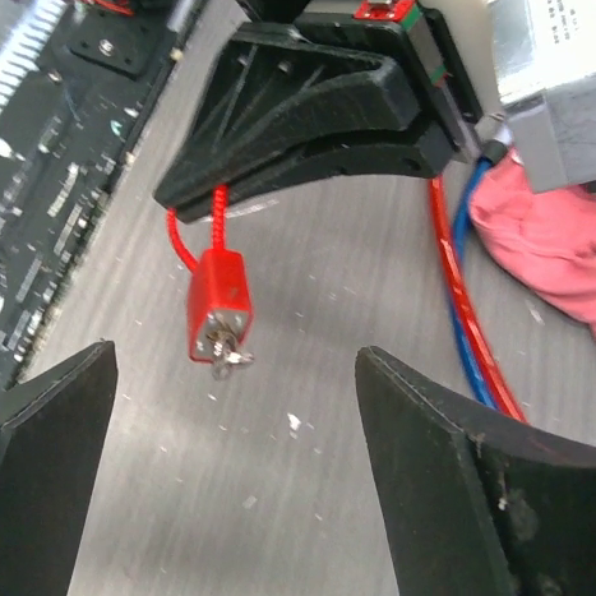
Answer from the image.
Q: Please say whether the cloth @ (x=582, y=250) lies to the right of the robot's hand. Write 1 for yes and 0 for no.
A: 1
Q: I want to know how far the cloth @ (x=582, y=250) is from the camera. Give it in m.
A: Approx. 0.442m
